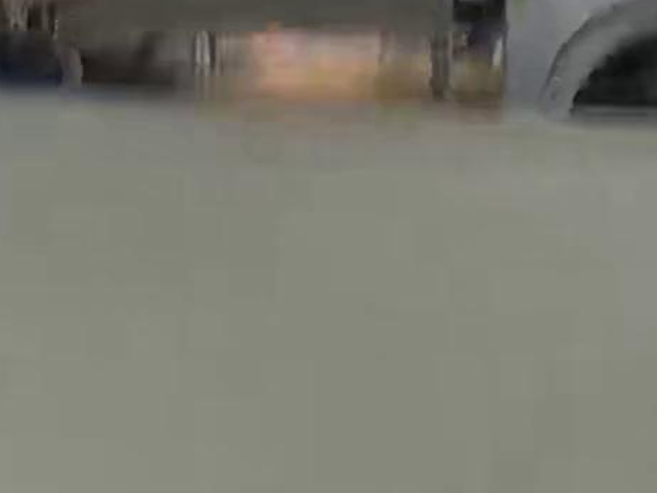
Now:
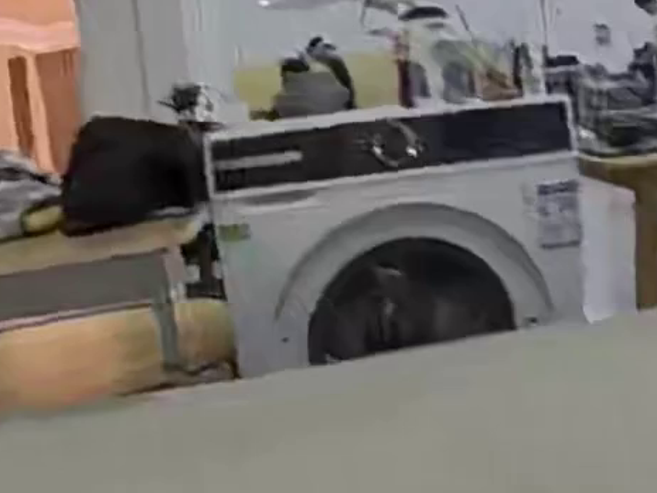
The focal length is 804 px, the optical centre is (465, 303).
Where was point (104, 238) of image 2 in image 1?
out of view
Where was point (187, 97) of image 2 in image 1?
out of view
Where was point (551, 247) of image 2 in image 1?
out of view
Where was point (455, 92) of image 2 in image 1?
out of view
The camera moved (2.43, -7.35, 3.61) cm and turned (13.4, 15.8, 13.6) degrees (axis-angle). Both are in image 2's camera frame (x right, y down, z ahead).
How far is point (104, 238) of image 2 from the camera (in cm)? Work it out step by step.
In image 1: out of view, so can't triangulate
Depth ≈ 107.2 cm
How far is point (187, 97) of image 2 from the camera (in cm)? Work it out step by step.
In image 1: out of view, so can't triangulate
Depth ≈ 241.9 cm
